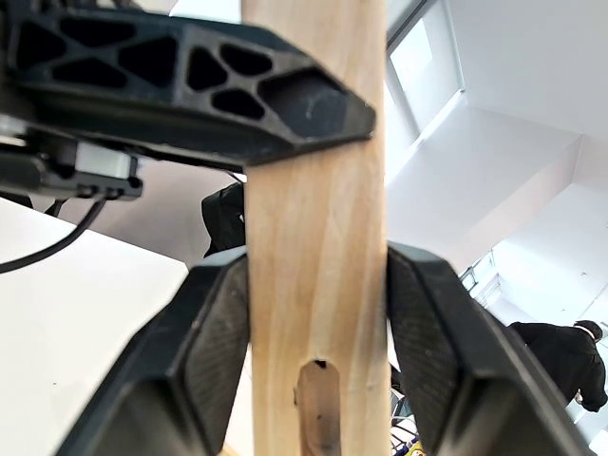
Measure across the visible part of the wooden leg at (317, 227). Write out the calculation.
True size: about 3.9 cm
Edges: (247, 228), (384, 227)
Size in the image = sqrt((384 - 247)^2 + (228 - 227)^2) = 137 px
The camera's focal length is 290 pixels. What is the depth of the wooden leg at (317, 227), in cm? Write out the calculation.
Distance = focal length * true size / size in the image = 290 * 3.9 / 137 = 8.3 cm
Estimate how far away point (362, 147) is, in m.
0.08
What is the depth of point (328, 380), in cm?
8.5
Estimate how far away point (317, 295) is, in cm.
8.2
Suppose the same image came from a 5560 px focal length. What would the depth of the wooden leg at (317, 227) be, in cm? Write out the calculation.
Distance = focal length * true size / size in the image = 5560 * 3.9 / 137 = 158.3 cm
